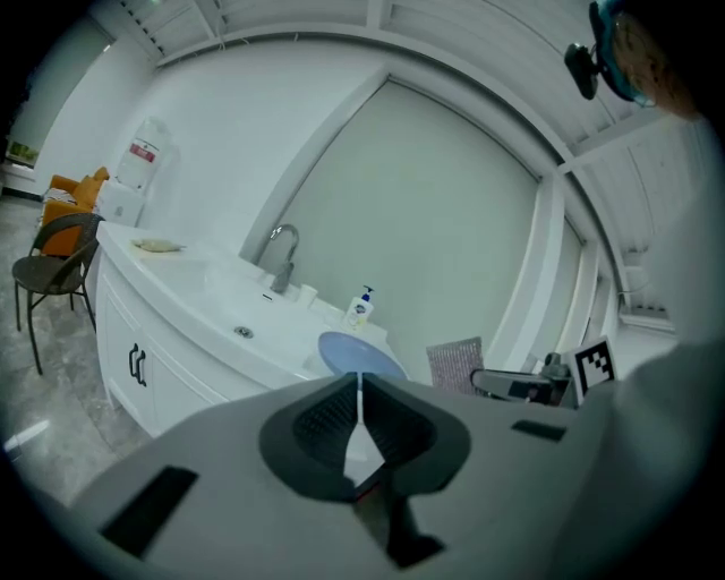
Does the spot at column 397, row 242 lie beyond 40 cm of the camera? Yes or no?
Yes.
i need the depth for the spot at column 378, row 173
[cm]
86.2 cm.
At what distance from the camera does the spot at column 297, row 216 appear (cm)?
83.4 cm.
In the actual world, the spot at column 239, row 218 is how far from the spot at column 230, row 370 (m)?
0.719 m.
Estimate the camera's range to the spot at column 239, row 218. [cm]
66.0 cm.
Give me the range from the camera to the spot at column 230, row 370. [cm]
23.5 cm.
